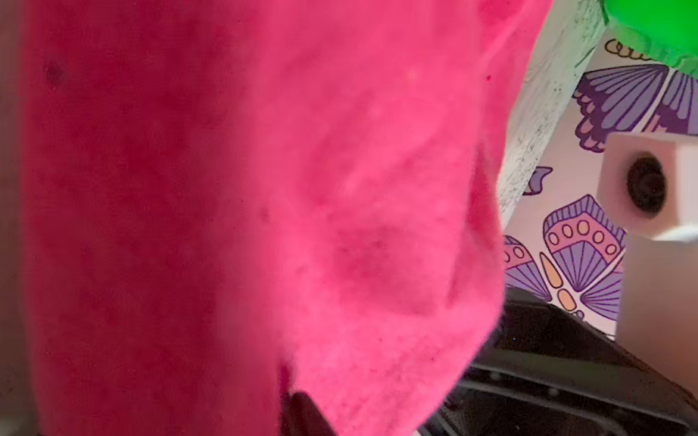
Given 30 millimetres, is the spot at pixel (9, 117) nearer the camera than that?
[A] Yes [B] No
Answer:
[B]
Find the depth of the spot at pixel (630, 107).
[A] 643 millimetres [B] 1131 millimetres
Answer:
[A]
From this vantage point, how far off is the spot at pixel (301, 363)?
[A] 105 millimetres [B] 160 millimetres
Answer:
[A]
